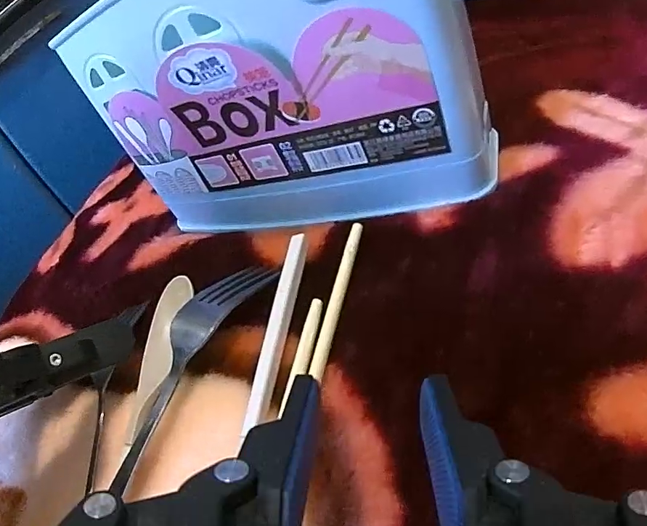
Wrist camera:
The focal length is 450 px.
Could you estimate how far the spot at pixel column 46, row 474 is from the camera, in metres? ~0.170 m.
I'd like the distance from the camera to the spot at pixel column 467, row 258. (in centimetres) ~15.7 cm.
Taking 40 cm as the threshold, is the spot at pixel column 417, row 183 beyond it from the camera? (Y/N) N.
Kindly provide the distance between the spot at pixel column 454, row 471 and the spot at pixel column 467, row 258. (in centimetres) ~9.4 cm.
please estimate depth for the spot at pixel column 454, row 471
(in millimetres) ~78 mm.
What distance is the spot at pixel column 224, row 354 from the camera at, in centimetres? ~17.3 cm.
